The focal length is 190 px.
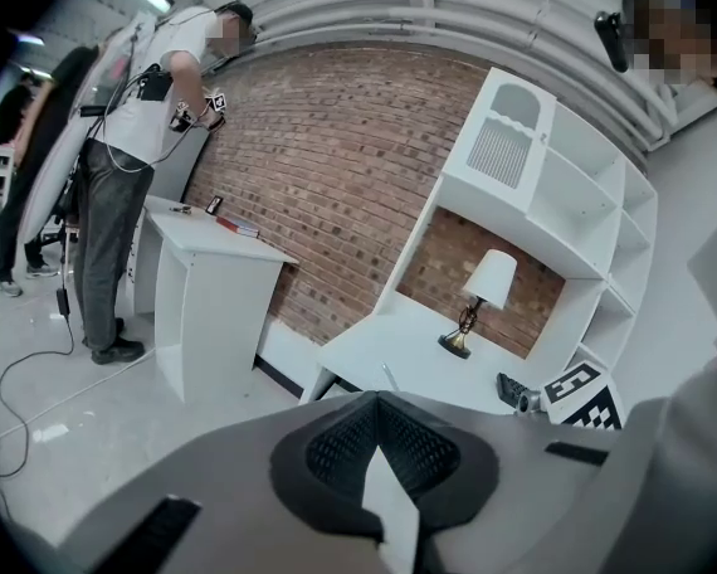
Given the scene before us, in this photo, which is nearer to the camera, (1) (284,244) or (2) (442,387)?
(2) (442,387)

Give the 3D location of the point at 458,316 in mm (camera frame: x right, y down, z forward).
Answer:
(466, 135, 809)

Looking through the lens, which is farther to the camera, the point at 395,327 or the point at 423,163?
the point at 423,163

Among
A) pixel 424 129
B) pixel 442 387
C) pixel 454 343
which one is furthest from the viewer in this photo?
pixel 424 129

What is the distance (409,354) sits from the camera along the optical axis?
1.406 feet

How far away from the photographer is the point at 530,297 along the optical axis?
69.7 centimetres

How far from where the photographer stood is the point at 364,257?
3.079 feet

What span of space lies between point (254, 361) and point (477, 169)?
1.528 m

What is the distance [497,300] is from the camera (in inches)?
20.42

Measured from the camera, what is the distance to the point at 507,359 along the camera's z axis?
653 mm

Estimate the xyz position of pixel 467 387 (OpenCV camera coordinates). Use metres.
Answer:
(0.252, 0.233, 0.367)

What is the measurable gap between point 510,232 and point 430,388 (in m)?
0.683

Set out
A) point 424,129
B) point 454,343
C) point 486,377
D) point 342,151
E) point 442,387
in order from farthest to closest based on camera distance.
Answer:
1. point 342,151
2. point 424,129
3. point 454,343
4. point 486,377
5. point 442,387

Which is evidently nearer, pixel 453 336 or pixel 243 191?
pixel 453 336

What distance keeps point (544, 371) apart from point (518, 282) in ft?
1.361

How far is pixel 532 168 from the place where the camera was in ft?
1.385

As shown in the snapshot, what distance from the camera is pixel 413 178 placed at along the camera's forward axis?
0.850 m

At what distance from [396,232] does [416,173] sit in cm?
32.1

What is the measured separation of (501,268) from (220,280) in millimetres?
989

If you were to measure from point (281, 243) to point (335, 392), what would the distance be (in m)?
0.946

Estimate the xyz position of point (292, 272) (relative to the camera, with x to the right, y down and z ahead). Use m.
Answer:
(-0.376, -0.084, 1.063)

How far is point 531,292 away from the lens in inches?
27.33

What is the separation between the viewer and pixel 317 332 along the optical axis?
1.032 meters
